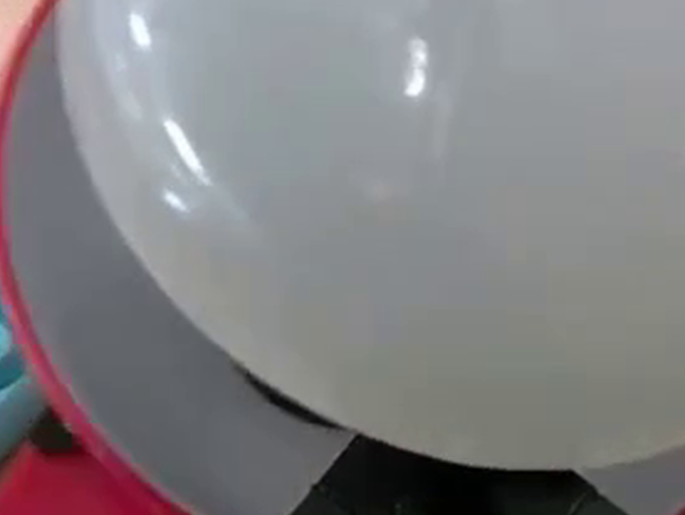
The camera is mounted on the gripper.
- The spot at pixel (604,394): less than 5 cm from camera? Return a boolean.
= False
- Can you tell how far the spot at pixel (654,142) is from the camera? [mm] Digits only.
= 78
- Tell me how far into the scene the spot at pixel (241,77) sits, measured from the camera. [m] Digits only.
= 0.075
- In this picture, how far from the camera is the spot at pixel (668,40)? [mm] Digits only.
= 81
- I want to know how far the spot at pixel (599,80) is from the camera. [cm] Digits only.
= 7.8
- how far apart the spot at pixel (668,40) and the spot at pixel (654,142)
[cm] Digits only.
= 1.1
